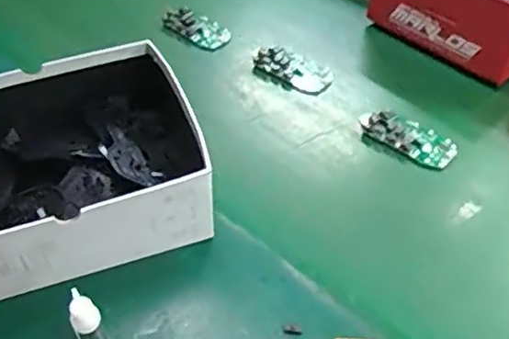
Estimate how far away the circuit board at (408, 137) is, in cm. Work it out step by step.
Opposite edges: (363, 113), (452, 161)
Physical span ≈ 10.3 cm
Span in pixels = √((452 - 363)² + (161 - 113)²) = 101 px
Focal length ≈ 620 px
Distance = focal length · physical span / span in pixels = 620 · 10.3 / 101 = 63.2 cm
